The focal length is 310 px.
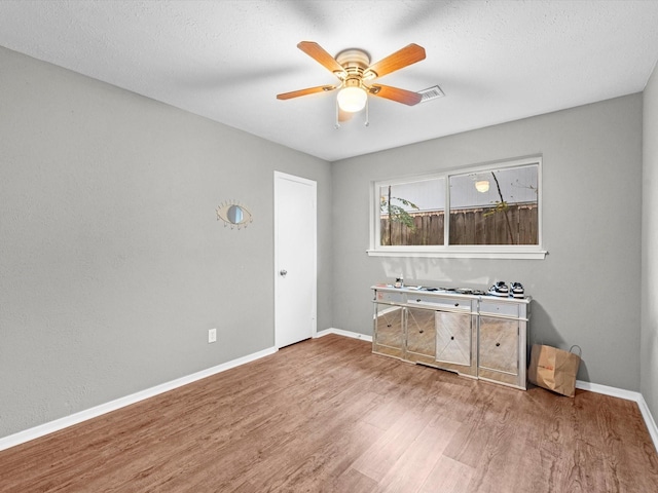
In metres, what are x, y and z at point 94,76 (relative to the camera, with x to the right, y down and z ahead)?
(-1.79, -1.29, 2.35)

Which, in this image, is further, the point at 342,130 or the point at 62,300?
the point at 342,130

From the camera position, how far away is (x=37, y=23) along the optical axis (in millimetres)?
1778

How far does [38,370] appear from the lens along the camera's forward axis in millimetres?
2123

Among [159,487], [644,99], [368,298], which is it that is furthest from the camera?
[368,298]

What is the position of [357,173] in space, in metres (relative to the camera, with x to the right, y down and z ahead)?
(0.40, -1.05, 4.40)

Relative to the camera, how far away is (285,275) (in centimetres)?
393

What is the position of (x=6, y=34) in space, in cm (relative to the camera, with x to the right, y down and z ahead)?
(-195, -129, 187)

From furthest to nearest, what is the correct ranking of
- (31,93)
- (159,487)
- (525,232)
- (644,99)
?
(525,232) > (644,99) > (31,93) > (159,487)

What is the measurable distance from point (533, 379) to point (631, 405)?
67 cm

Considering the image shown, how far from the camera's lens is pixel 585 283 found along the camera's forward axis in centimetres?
279

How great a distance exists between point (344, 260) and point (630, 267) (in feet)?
9.84

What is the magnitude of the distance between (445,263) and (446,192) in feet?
2.82

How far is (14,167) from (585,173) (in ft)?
14.6

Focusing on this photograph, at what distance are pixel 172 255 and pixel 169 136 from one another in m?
1.09

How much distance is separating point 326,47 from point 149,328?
261 centimetres

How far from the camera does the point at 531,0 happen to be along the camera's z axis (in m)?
1.61

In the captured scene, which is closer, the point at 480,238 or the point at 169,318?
the point at 169,318

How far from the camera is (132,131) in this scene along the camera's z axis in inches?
102

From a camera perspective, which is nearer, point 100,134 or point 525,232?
point 100,134

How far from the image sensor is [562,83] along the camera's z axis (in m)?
2.41

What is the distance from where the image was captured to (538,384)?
280 cm

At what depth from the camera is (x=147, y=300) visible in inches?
105
